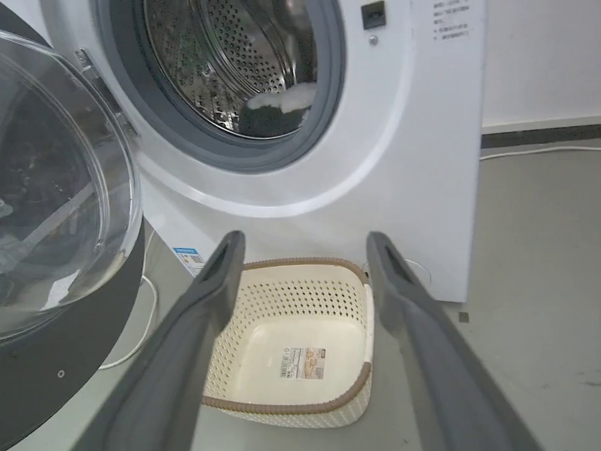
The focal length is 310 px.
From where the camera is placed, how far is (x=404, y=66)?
0.314m

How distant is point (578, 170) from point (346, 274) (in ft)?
2.106

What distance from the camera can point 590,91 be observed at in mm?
690

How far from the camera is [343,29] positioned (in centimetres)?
31.3

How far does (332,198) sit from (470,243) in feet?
0.668

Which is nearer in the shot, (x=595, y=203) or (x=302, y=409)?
(x=302, y=409)

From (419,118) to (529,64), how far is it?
1.978 feet

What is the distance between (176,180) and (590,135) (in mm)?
981

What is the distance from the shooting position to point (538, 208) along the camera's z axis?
66.0 centimetres

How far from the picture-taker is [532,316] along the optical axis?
50.5cm

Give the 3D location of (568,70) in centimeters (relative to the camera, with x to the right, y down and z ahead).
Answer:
(61.4, -35.6, 67.8)

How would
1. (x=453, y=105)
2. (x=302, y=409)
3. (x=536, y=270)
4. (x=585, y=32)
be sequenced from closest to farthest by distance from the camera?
(x=453, y=105) → (x=302, y=409) → (x=536, y=270) → (x=585, y=32)

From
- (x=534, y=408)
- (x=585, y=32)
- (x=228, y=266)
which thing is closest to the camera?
(x=228, y=266)

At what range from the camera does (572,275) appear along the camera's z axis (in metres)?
0.532

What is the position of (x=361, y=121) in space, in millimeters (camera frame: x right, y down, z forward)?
(74, -127, 374)

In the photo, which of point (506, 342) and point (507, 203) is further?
point (507, 203)

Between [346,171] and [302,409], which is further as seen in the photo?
[346,171]

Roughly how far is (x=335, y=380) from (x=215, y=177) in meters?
0.398

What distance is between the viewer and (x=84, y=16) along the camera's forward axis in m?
0.389

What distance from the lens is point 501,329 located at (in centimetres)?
50.4

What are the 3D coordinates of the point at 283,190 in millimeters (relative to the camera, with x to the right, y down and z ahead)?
(-28, -57, 491)

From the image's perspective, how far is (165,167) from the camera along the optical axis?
0.539 m

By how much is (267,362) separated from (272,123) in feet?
1.457
